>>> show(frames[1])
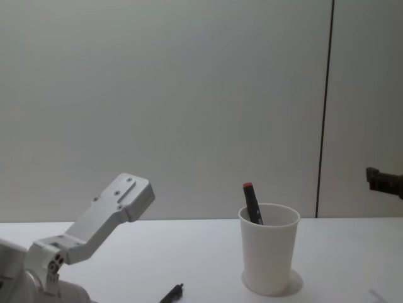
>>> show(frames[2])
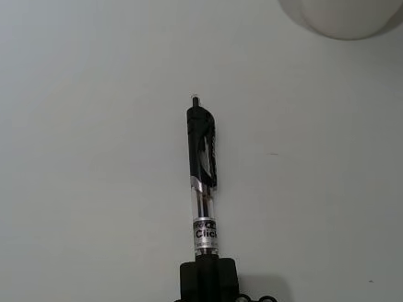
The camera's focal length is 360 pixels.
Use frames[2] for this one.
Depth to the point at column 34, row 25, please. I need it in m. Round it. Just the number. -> 0.25
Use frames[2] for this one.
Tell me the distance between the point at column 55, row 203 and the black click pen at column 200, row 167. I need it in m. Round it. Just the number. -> 0.08
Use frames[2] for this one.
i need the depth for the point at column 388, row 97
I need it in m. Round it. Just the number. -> 0.22
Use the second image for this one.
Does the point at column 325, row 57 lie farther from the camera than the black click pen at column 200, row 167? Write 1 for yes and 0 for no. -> 1
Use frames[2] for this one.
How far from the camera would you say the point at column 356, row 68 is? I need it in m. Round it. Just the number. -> 0.23
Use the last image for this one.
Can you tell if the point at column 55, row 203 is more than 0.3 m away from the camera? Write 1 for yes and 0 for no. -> 0
